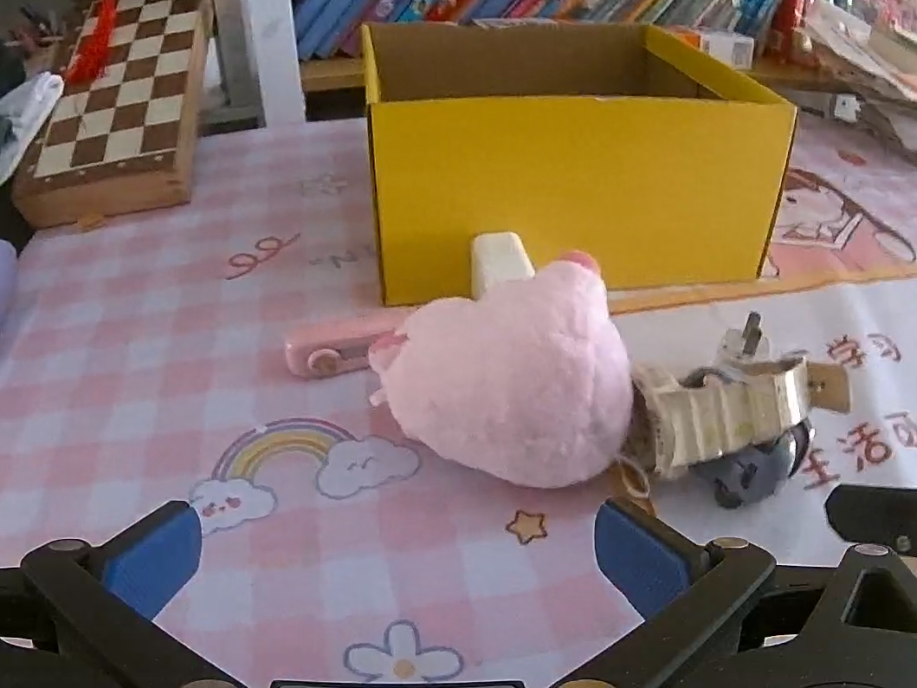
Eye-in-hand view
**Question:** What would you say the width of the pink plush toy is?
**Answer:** About 9.3 centimetres.

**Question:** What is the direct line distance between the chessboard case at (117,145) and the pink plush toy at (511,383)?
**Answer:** About 39.5 centimetres.

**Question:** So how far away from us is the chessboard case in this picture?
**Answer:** About 45.9 centimetres.

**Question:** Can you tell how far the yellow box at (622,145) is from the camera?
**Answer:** About 30.7 centimetres.

